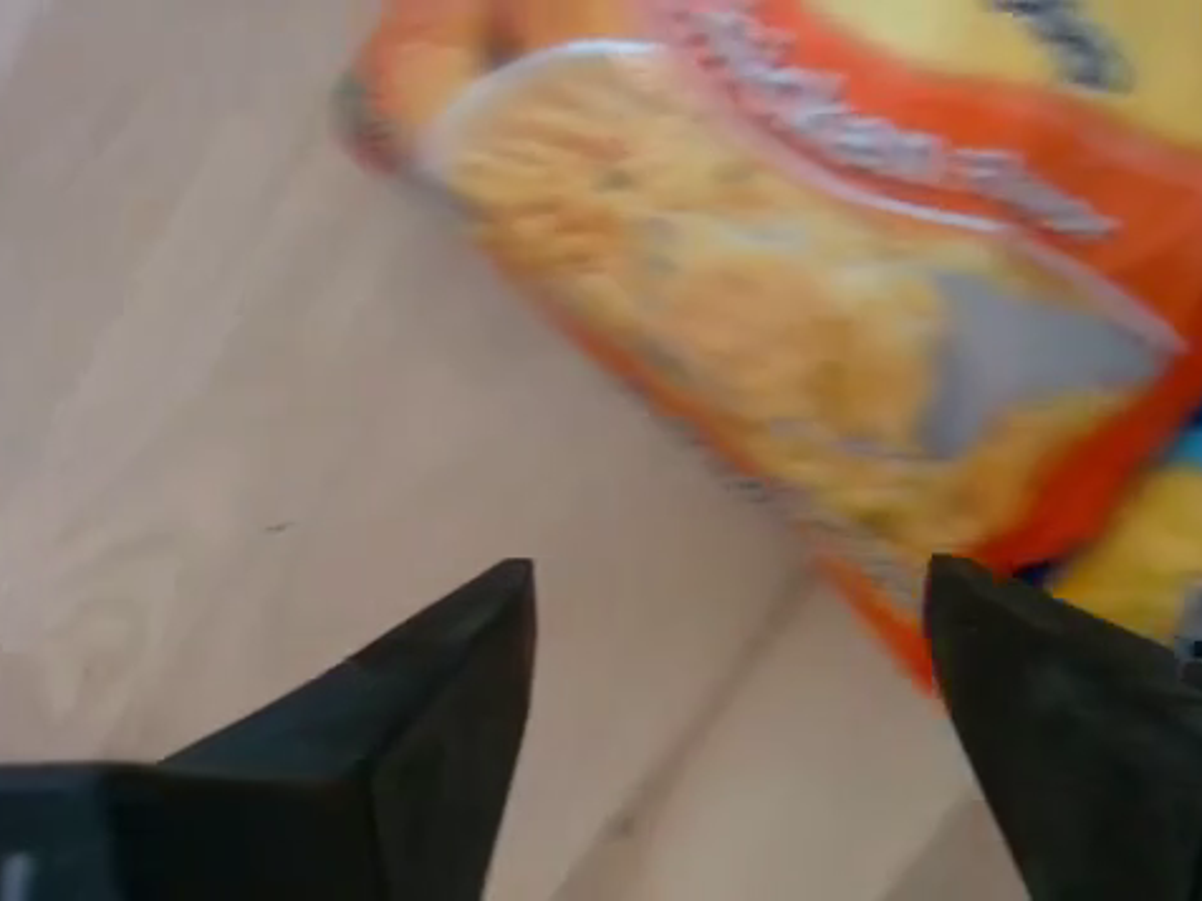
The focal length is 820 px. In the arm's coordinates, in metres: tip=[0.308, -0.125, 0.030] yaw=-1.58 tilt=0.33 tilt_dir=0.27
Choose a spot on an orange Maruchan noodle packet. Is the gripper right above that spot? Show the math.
Orange Maruchan noodle packet: pixel (928, 223)
Where the gripper would land: (732, 551)
Gap right in the picture ≈ 0.027 m
Gap up in the picture ≈ 0.051 m
Picture right, in the arm's axes = (cos(yaw), sin(yaw)) = (cos(-1.58), sin(-1.58)) = (-0.009, -1.000)
Picture up, in the arm's axes = (-sin(yaw), cos(yaw)) = (1.000, -0.009)
Move = gap right × picture right + gap up × picture up = 0.027 × (-0.009, -1.000) + 0.051 × (1.000, -0.009) = (0.051, -0.027) m
Target = tip + move = (0.308, -0.125) + (0.051, -0.027) = (0.359, -0.152) m
Distance to move = √(0.051² + (-0.027)²) = 0.058 m
Lined up (within 0.02 m)? 0.058 ≥ 0.02, so no
